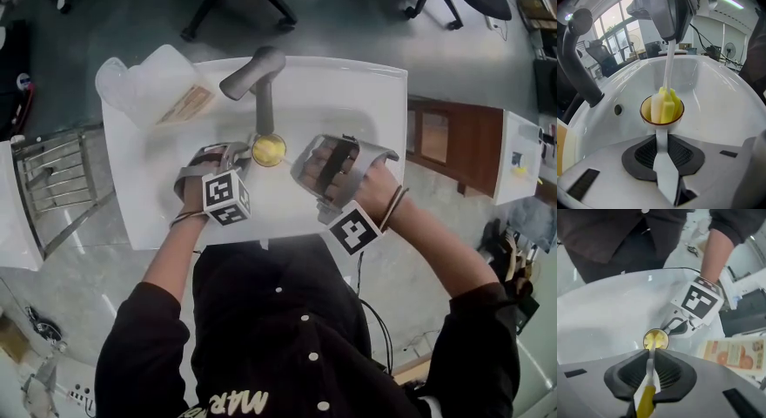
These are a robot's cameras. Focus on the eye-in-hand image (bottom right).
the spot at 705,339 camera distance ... 27.4 cm
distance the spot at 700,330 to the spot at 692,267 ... 224.4 cm
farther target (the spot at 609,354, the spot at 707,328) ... The spot at 707,328
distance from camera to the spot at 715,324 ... 33.0 cm
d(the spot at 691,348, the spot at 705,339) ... 8.7 cm
